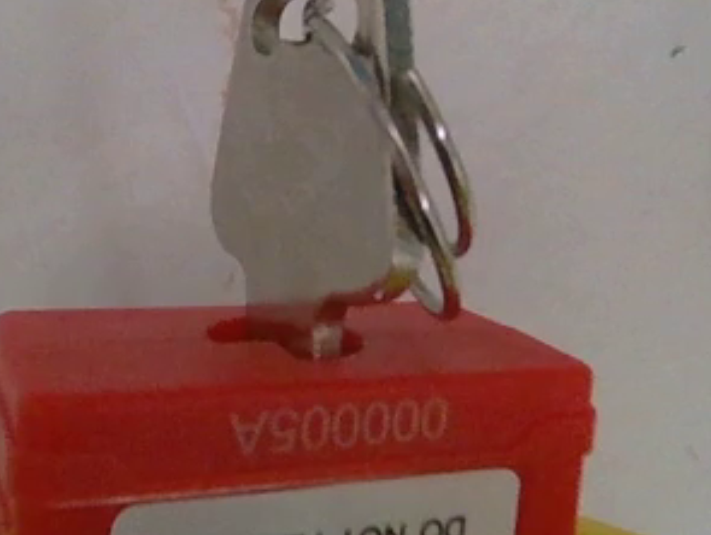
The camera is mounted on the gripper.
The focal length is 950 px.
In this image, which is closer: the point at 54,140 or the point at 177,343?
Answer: point at 177,343
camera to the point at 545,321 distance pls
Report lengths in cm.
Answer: 11.6
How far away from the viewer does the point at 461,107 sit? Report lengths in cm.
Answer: 11.6
